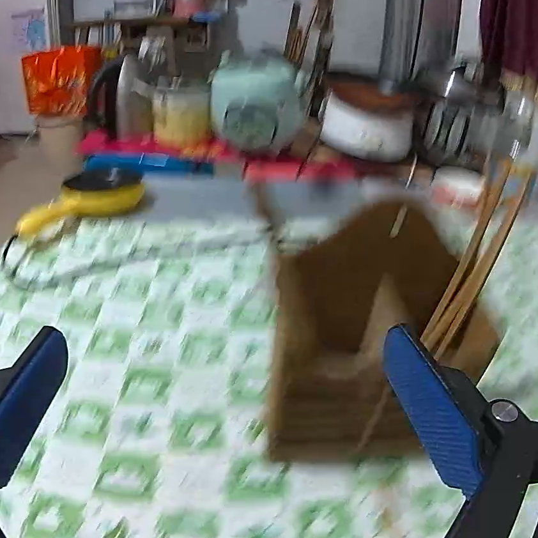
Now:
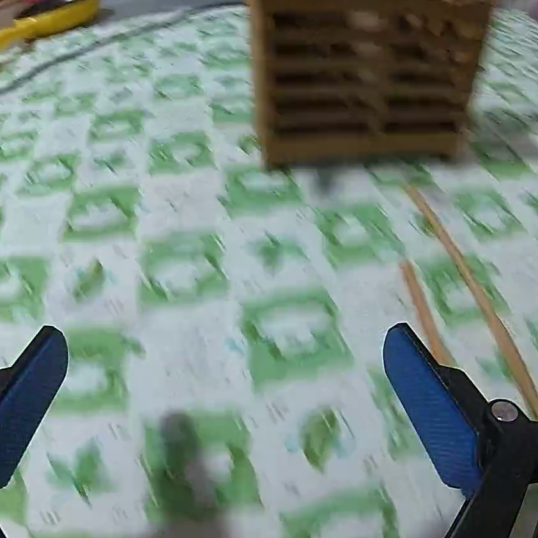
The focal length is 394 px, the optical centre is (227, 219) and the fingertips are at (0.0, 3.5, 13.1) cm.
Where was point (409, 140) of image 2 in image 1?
[396, 443]
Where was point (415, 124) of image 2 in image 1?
[405, 428]
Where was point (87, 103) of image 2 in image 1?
[121, 346]
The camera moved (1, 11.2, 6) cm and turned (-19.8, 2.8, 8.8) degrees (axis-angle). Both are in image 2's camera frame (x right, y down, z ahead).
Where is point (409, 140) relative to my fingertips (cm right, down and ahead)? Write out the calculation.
Same point in image 1: (396, 443)
Lens distortion: too large to triangulate
Depth ≈ 22.9 cm
Right of the camera ≈ 11.6 cm
Down from the camera ≈ -5.1 cm
From the fingertips = (right, down, depth) - fingertips = (11.6, -5.1, 22.9) - (0.0, 3.5, 13.1) = (11.6, -8.6, 9.8) cm
If I closed now, would that point be between the fingertips? no
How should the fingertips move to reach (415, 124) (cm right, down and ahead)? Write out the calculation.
Same point in image 1: (405, 428)
Lens distortion: too large to triangulate
Depth ≈ 22.7 cm
Right of the camera ≈ 12.0 cm
Down from the camera ≈ -6.1 cm
From the fingertips = (right, down, depth) - fingertips = (12.0, -6.1, 22.7) - (0.0, 3.5, 13.1) = (12.0, -9.6, 9.6) cm
If I closed now, would that point be between the fingertips? no
